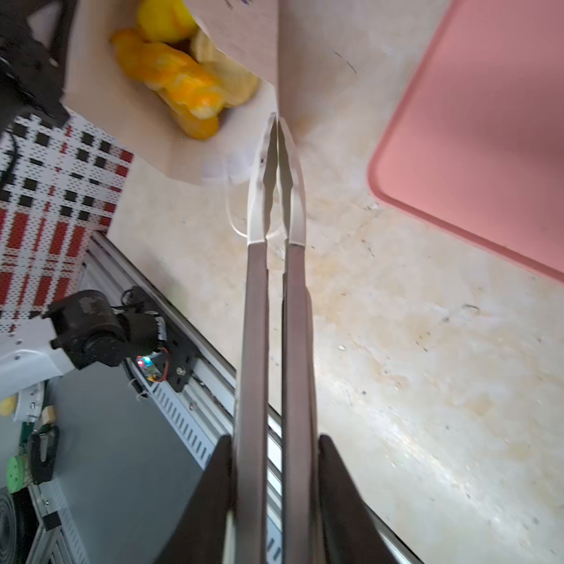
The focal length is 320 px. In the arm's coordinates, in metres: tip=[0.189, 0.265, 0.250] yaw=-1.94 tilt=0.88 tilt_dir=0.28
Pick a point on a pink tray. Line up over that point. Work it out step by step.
Pink tray: at (545, 147)
Going straight down, the gripper lands at: (421, 378)
Offset right in the image: about 0.108 m
Offset up in the image: about 0.170 m
Image right, in the arm's axes = (cos(yaw), sin(yaw)) = (cos(-1.94), sin(-1.94)) = (-0.361, -0.933)
Image up, in the arm's axes = (-sin(yaw), cos(yaw)) = (0.933, -0.361)
Move = offset right * image right + offset up * image up = 0.108 * (-0.361, -0.933) + 0.170 * (0.933, -0.361) = (0.120, -0.162) m
Goal = tip + move = (0.189, 0.265) + (0.120, -0.162) = (0.309, 0.103) m
Length of the move = sqrt(0.120^2 + (-0.162)^2) = 0.202 m
Lined up to begin with (within 0.02 m)? 0.202 >= 0.02, so no
